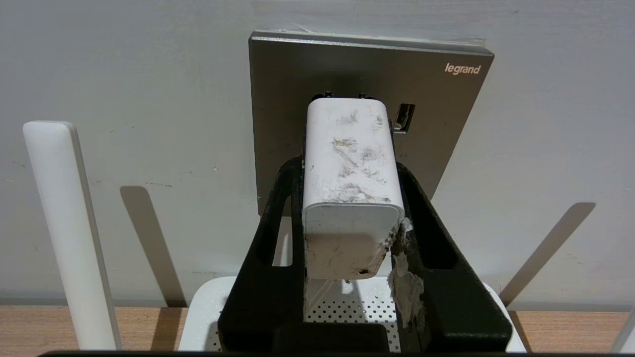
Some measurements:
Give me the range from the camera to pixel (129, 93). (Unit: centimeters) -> 13.3 cm
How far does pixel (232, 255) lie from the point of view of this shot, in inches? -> 8.1 in
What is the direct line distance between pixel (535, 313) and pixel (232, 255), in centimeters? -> 23.8 cm
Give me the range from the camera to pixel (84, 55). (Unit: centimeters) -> 12.3 cm
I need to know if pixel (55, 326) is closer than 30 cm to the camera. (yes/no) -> yes
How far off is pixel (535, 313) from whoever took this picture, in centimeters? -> 25.6 cm
